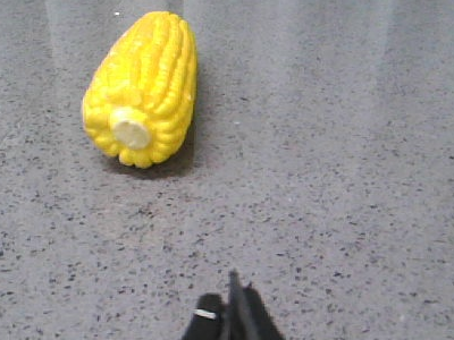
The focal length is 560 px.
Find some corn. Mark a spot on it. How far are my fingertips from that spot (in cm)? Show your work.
Where the fingertips would meet: at (235, 334), depth ≈ 11.7 cm
Corn: at (137, 107), depth ≈ 24.9 cm
Forward = object depth − fingertip depth = 24.9 − 11.7 = 13.2 cm
Right of the fingertips ≈ -4.0 cm
Down from the fingertips ≈ -6.5 cm
Total distance = √(forward² + right² + down²) = √(13.2² + (-4.0)² + (-6.5)²) = 15.2 cm
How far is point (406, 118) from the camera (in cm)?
33.6
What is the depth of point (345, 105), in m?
0.348
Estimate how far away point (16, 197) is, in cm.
24.7
